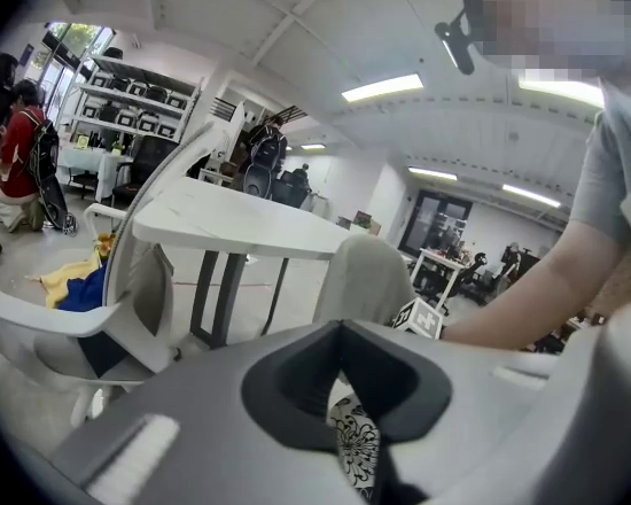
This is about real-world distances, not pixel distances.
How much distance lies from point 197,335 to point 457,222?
18.153ft

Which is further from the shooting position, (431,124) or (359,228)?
(431,124)

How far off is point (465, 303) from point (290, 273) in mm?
3712

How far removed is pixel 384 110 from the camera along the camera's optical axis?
7.254ft

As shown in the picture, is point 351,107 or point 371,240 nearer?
point 371,240

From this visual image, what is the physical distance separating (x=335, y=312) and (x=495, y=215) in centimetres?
558.5

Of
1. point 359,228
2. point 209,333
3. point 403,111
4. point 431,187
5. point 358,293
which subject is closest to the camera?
point 358,293

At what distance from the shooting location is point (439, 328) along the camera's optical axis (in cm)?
25.1

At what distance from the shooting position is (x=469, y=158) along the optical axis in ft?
7.894

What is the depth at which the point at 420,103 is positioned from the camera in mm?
1738

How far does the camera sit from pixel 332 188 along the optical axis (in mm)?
4582

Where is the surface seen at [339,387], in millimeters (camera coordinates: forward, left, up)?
(905, -122, -815)

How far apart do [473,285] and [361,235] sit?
534.1 centimetres

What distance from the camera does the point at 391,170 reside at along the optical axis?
3.728 m

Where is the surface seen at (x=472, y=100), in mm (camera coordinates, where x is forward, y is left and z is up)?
(1168, -1958, 1917)

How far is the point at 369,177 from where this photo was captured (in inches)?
148.99

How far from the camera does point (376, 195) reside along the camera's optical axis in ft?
12.525

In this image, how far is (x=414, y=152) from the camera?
3320mm

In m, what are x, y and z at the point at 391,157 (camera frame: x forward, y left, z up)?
(3.552, -1.818, 2.283)

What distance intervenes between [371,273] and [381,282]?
0.146 feet

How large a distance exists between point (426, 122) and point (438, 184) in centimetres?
231.2

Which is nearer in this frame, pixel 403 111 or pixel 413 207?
pixel 403 111

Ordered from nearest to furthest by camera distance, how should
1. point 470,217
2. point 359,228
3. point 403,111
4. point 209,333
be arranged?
point 359,228, point 209,333, point 403,111, point 470,217
